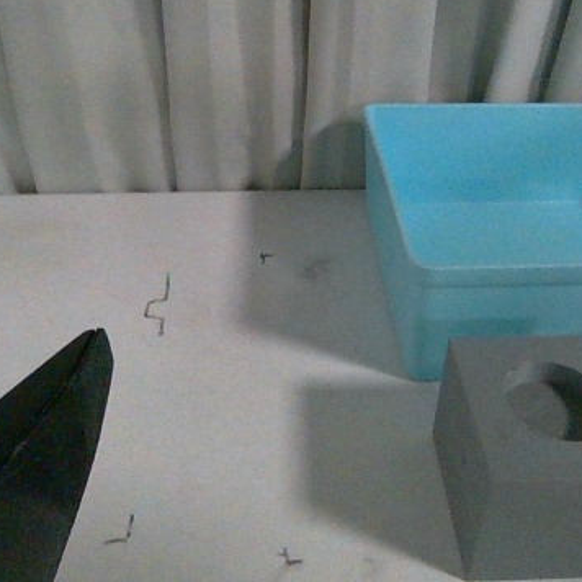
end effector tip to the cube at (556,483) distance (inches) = 8.8
